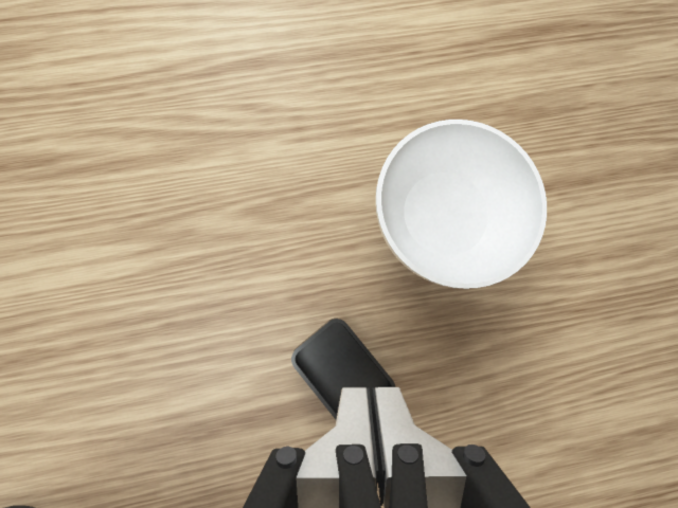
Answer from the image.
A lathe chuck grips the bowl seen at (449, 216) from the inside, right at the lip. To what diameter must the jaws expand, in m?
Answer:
0.134m.
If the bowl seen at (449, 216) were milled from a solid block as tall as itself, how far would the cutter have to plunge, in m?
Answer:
0.040m.
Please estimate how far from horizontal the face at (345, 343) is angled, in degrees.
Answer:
0 deg.
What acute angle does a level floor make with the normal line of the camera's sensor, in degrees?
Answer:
81 deg.
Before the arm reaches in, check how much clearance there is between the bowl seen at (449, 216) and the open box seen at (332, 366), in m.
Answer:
0.067m.
